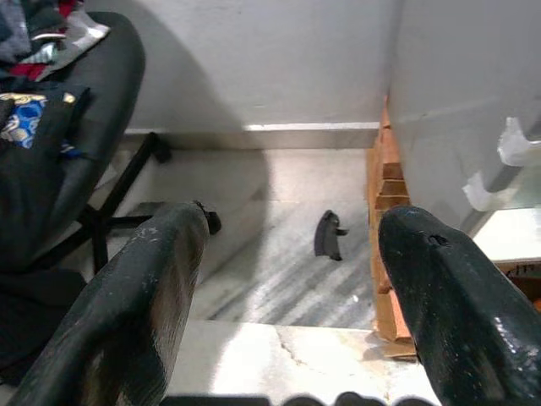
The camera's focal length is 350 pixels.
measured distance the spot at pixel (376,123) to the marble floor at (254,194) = 0.37 m
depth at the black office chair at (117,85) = 0.54 m
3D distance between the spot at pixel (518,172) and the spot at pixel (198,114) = 0.78 m
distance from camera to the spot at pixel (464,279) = 0.06 m
